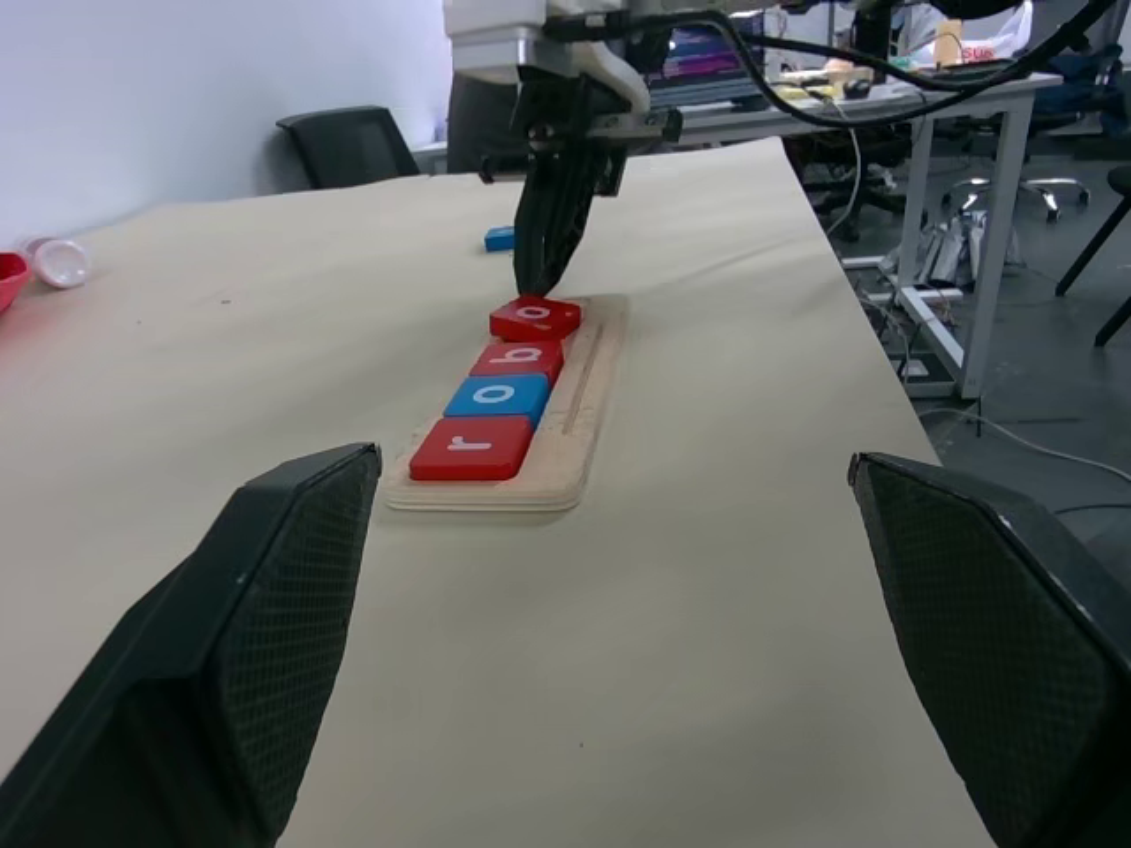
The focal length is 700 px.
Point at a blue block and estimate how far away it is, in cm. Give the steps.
Position in the image: (516, 393)
Edge pixels: (457, 391), (547, 402)
Apparent size = √((547 - 457)² + (402 - 391)²) = 91 px
Physical size ≈ 3.1 cm
Depth = focal length × physical size / apparent size = 700 × 3.1 / 91 = 23.8 cm
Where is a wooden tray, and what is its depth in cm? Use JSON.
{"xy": [548, 484], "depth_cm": 18.8}
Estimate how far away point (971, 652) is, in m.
0.072
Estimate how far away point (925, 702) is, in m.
0.082
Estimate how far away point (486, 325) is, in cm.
29.6
